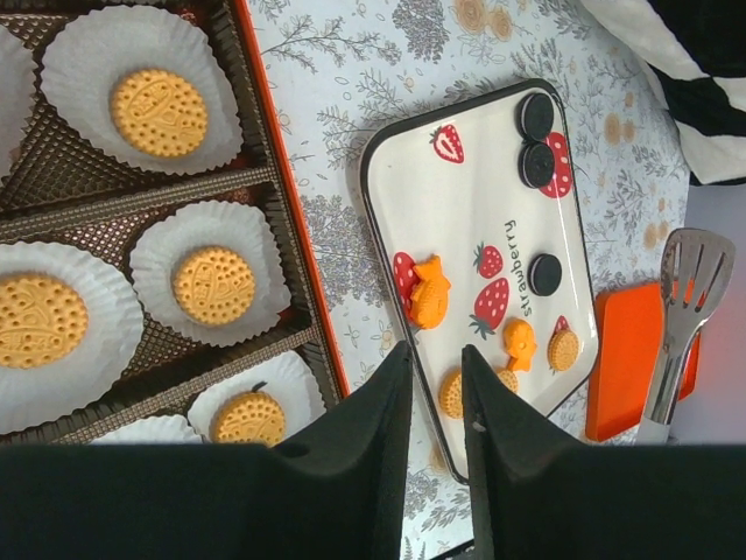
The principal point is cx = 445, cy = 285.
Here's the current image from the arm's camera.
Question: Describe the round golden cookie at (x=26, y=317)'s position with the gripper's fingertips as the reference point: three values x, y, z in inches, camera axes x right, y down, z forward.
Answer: (-8.2, -0.1, 3.9)

